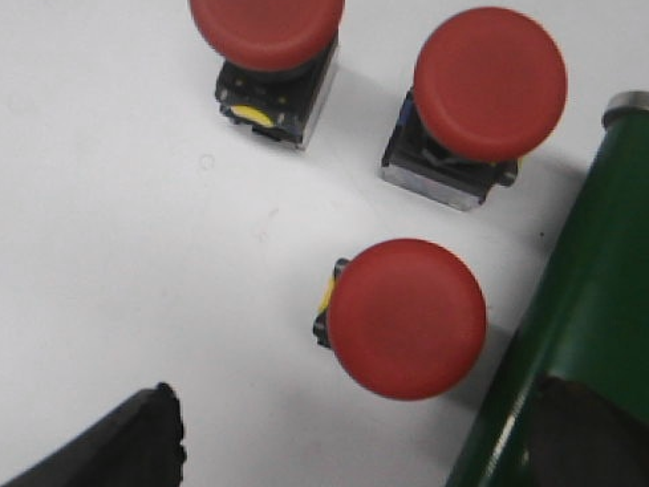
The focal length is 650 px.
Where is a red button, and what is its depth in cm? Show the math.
Location: (490, 88)
Endpoints: (414, 84), (566, 84)
Size in pixels = 566 - 414 = 152 px
Actual size: about 3.8 cm
Depth = focal length * actual size / size in pixels = 650 * 3.8 / 152 = 16.2 cm
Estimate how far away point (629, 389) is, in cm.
16.0
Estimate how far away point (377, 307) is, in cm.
15.4
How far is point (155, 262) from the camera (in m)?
0.23
